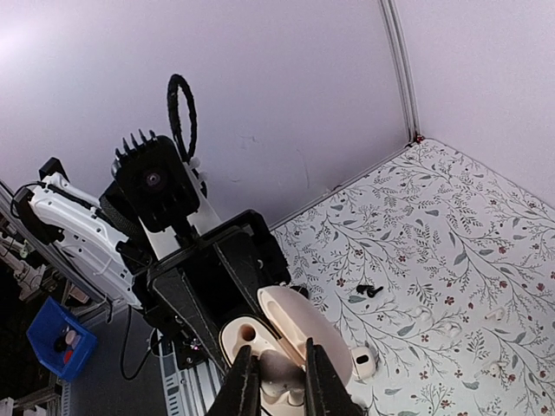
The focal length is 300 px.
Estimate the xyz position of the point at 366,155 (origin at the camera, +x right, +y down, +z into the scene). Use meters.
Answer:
(0.250, -0.144, 0.808)

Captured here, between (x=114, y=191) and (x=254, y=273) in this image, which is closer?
(x=254, y=273)

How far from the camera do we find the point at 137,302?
0.460m

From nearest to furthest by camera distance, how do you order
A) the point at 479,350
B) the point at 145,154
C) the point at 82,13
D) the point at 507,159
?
1. the point at 145,154
2. the point at 479,350
3. the point at 82,13
4. the point at 507,159

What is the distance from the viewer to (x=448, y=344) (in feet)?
1.226

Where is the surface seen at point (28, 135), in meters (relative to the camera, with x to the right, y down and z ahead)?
(-0.537, -0.152, 0.465)

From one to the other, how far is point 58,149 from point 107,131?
0.411 feet

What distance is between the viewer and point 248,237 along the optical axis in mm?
176

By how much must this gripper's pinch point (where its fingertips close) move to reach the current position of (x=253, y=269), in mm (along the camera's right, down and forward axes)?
(-15, -19, 63)

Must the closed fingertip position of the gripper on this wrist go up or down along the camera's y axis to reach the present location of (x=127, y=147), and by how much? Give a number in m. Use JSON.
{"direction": "up", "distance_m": 0.082}

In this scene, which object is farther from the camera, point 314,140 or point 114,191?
point 314,140

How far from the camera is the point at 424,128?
766 millimetres

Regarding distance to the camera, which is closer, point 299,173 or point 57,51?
point 57,51

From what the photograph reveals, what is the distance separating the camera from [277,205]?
0.785 m

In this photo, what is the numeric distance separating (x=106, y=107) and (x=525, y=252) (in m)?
0.867

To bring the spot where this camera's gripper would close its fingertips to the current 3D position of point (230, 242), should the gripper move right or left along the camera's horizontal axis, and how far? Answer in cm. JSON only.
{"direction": "left", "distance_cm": 3.0}

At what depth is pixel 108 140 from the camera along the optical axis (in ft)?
1.804

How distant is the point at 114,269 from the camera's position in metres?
0.418

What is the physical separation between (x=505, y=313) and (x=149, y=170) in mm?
522

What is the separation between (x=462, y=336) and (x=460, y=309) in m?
0.049

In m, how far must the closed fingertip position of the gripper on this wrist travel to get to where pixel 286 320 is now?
0.017

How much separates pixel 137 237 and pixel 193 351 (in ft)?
1.307

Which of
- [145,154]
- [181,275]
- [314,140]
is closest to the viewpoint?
[145,154]

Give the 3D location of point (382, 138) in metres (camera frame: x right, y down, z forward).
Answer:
(0.299, -0.195, 0.797)

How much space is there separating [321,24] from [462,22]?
31.2 cm

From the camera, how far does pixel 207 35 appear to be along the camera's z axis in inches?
20.38

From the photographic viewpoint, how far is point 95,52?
17.77 inches
